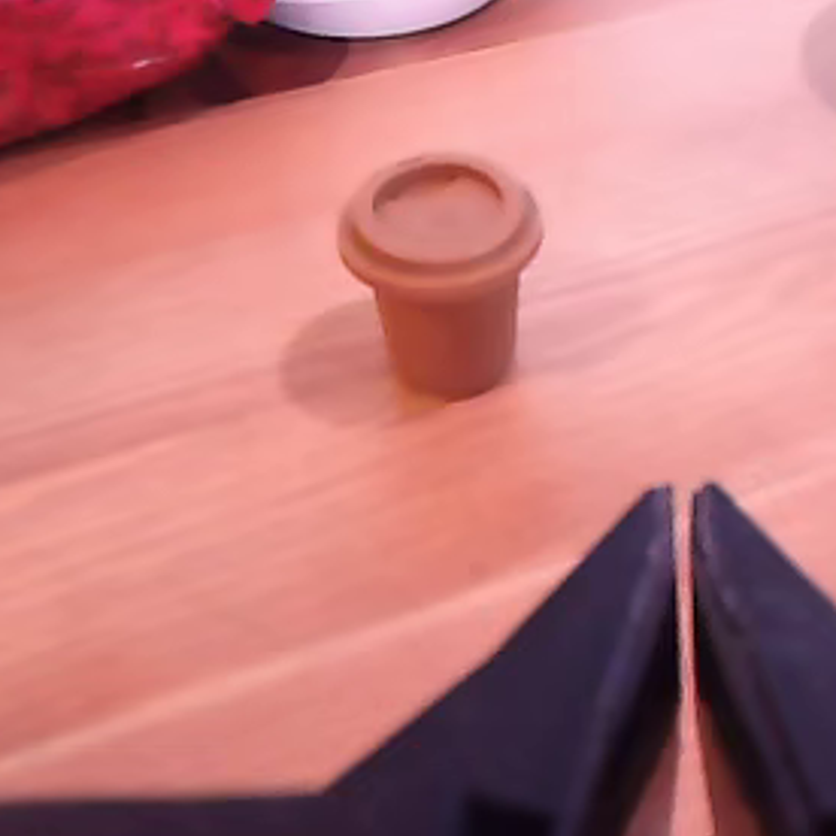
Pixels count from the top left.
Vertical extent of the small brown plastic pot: 31 mm.
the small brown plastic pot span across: 26 mm.
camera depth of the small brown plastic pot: 199 mm.
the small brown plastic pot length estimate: 37 mm.
